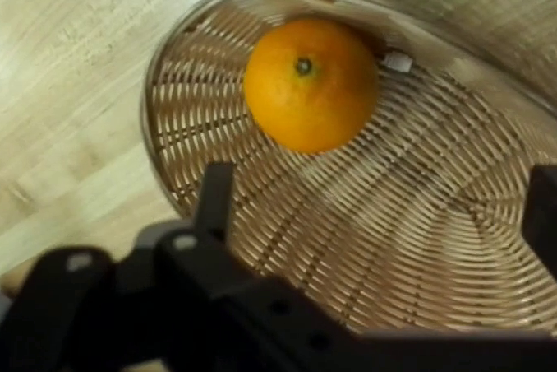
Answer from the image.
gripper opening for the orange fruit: 5.5 cm
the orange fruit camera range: 23.6 cm
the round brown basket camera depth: 30.2 cm
